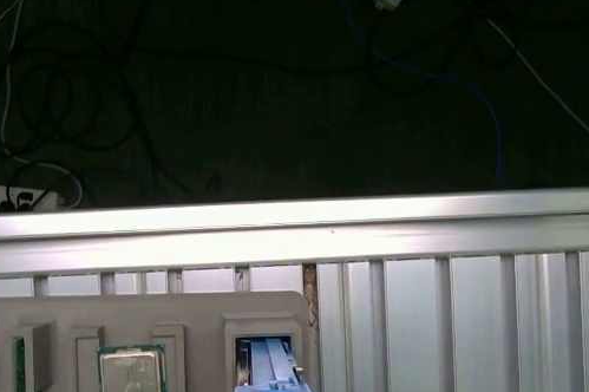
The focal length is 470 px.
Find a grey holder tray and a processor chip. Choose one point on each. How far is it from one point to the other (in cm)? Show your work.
Grey holder tray: pixel (4, 317), depth: about 26.6 cm
Processor chip: pixel (130, 378), depth: about 25.6 cm
Gap across the image: about 8.2 cm
Depth gap = 26.6 - 25.6 = 1.0 cm
Straight-line distance = sqrt(gap across the image^2 + depth gap^2) = sqrt(8.2^2 + 1.0^2) = 8.3 cm
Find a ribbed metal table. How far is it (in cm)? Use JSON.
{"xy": [463, 360], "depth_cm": 28.0}
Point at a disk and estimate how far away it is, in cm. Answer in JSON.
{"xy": [264, 360], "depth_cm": 19.6}
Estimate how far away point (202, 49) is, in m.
1.102
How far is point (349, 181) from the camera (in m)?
1.112
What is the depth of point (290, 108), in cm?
110.7
